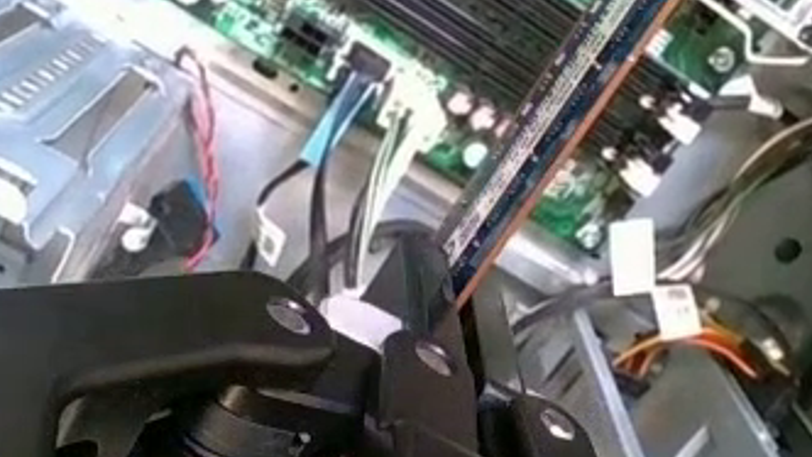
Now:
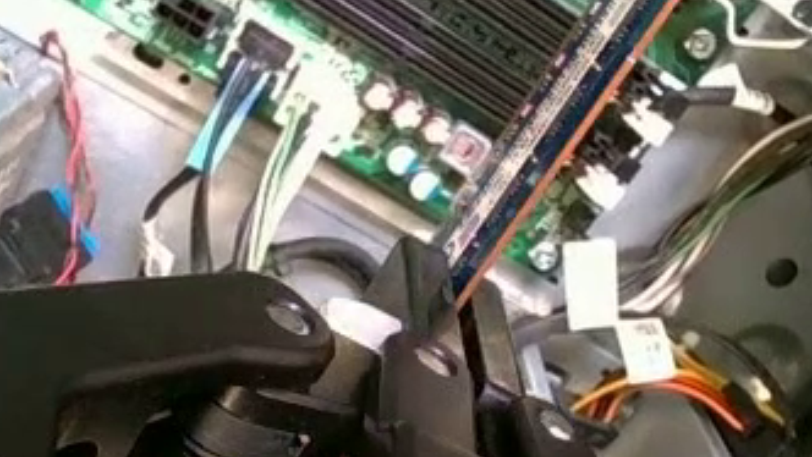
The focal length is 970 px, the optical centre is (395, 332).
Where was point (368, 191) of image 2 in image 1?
[443, 181]
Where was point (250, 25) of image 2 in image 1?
[357, 45]
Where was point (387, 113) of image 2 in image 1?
[465, 117]
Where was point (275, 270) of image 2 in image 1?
[363, 247]
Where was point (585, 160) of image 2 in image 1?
[627, 155]
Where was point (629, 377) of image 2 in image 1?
[662, 334]
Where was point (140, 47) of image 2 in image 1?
[258, 61]
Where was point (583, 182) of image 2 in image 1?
[625, 173]
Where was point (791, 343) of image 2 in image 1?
[795, 310]
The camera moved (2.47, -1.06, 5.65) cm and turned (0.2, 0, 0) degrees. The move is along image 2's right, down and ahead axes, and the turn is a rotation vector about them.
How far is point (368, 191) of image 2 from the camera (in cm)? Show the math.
Same point in image 1: (443, 181)
Lens distortion: small
Without the rotation = (443, 181) rotated by (-0.2, 0, 0) degrees = (443, 184)
Parallax in x = 443 - 368 = 75 px
Pixels from centre = 443 - 395 = 48 px
Depth = (focal length * move right - pixels from centre * move ahead) / parallax = (970 * 2.47 - 48 * 5.65) / 75 = (2395.9 - 271.2) / 75 = 2124.7 / 75 = 28.3 cm
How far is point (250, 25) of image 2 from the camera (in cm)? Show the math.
Same point in image 1: (357, 45)
Lens distortion: small
Without the rotation = (357, 45) rotated by (-0.2, 0, 0) degrees = (357, 49)
Parallax in x = 357 - 250 = 107 px
Pixels from centre = 357 - 395 = -38 px
Depth = (focal length * move right - pixels from centre * move ahead) / parallax = (970 * 2.47 - (-38) * 5.65) / 107 = (2395.9 - (-214.7)) / 107 = 2610.6 / 107 = 24.4 cm
